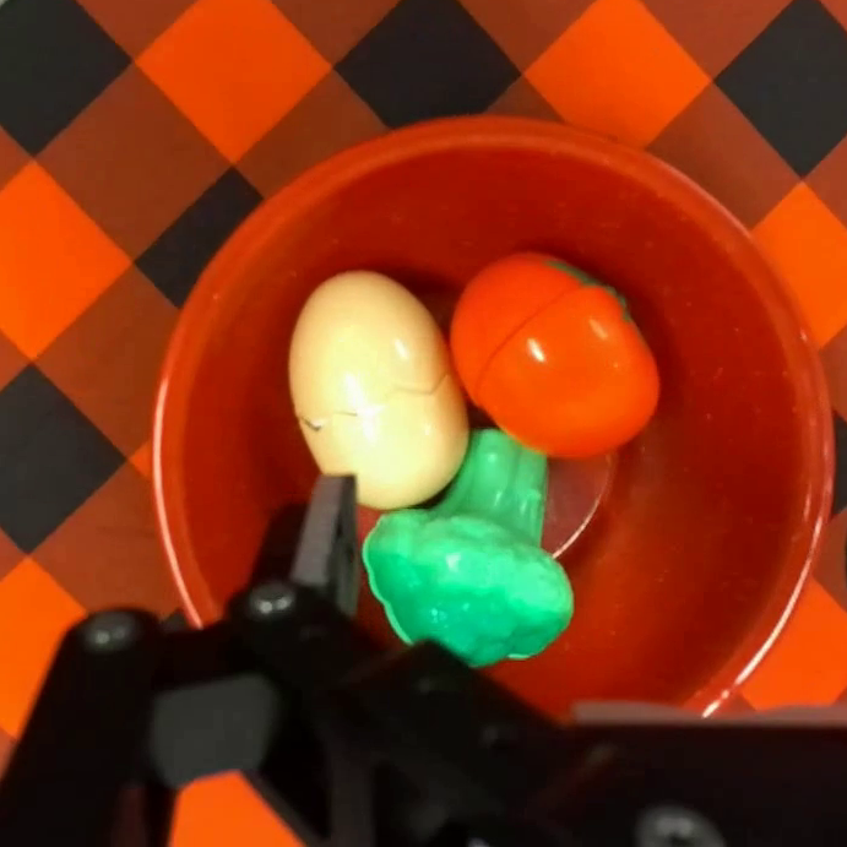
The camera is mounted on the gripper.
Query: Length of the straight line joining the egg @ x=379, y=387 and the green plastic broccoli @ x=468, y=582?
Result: 0.053 metres
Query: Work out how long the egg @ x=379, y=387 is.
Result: 0.064 metres
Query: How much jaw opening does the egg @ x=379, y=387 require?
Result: 0.042 metres
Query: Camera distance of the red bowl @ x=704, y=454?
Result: 0.246 metres
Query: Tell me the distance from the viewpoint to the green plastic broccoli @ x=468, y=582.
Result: 0.214 metres
